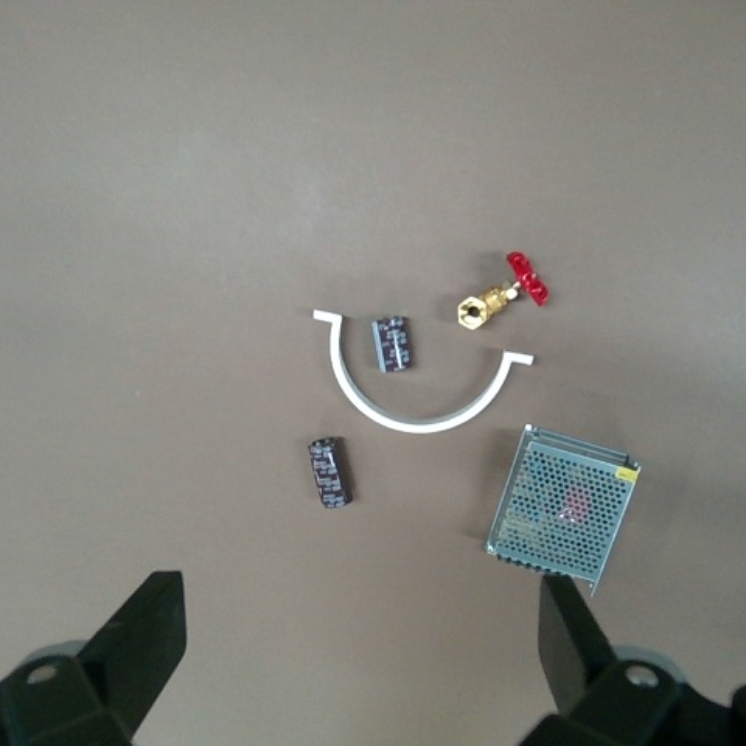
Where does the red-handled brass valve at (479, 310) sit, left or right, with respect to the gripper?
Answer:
right
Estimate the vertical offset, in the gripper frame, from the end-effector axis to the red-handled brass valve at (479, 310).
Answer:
up: 91 mm
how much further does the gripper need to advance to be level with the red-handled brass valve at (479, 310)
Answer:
365 mm
